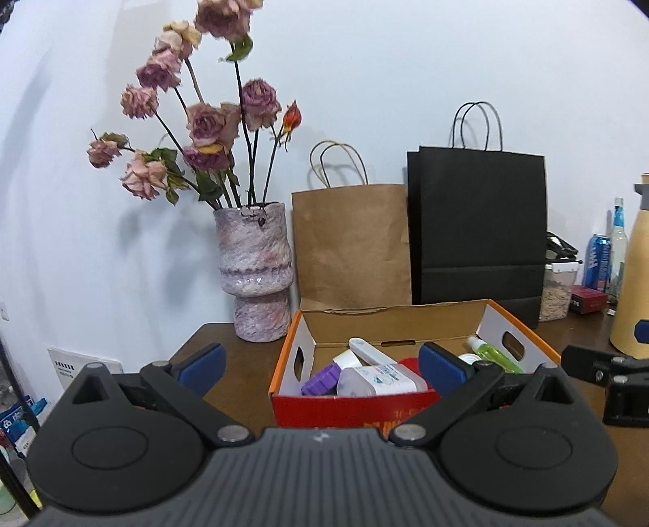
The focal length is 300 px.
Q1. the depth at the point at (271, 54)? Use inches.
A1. around 19.9 inches

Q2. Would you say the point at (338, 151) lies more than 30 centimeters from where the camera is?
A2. yes

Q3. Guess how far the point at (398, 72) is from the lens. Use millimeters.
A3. around 501 millimeters

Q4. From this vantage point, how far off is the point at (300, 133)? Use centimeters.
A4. around 55.0 centimeters

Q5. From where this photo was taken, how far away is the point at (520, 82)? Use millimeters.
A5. around 474 millimeters

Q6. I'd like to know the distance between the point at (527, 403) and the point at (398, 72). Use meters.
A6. around 0.625 meters

